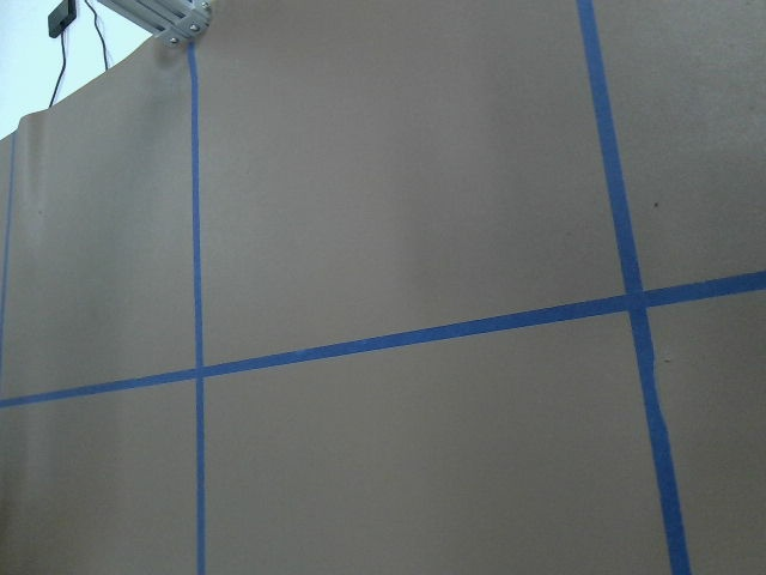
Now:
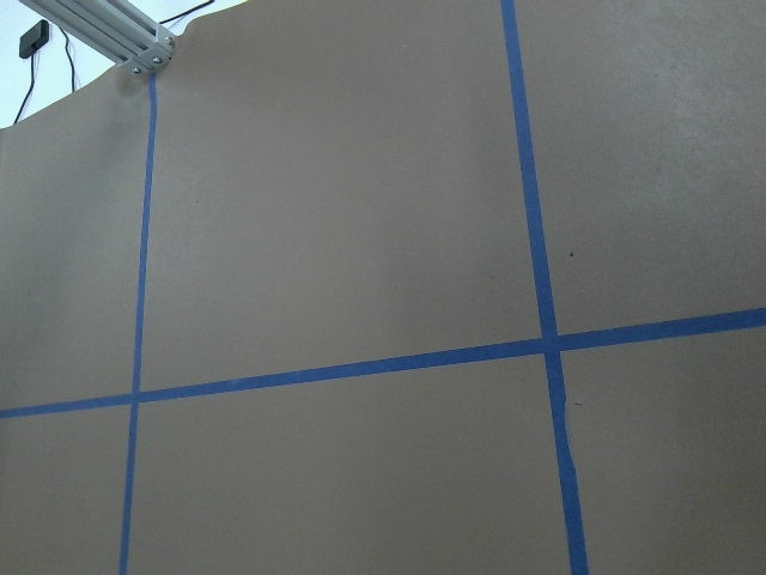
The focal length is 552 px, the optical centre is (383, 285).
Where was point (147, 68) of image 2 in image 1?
[185, 37]
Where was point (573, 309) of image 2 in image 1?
[660, 263]
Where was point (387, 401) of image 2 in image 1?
[460, 367]
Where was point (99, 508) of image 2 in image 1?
[173, 480]
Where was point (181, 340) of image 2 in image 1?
[241, 313]
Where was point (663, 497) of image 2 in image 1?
out of view
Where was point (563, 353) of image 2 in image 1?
[649, 310]
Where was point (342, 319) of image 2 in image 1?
[408, 284]
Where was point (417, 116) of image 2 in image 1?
[475, 67]
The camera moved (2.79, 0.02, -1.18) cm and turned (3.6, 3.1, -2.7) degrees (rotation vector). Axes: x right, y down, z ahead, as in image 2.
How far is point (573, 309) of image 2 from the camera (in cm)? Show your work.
Match in image 1: (660, 263)
Lens distortion: small
With the camera's turn undone = (660, 263) rotated by (-3.6, -3.1, 2.7) degrees = (624, 310)
Disparity in x = 624 - 573 = 51 px
Pixels from centre = 624 - 383 = 241 px
Depth = (focal length · move right - pixels from centre · move ahead) / disparity = (552 · 2.79 - 241 · (-1.18)) / 51 = (1540.08 - (-284.38)) / 51 = 1824.46 / 51 = 35.8 cm
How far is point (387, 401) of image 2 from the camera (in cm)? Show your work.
Match in image 1: (460, 367)
Lens distortion: small
With the camera's turn undone = (460, 367) rotated by (-3.6, -3.1, 2.7) degrees = (426, 405)
Disparity in x = 426 - 387 = 39 px
Pixels from centre = 426 - 383 = 43 px
Depth = (focal length · move right - pixels from centre · move ahead) / disparity = (552 · 2.79 - 43 · (-1.18)) / 39 = (1540.08 - (-50.74)) / 39 = 1590.82 / 39 = 40.8 cm
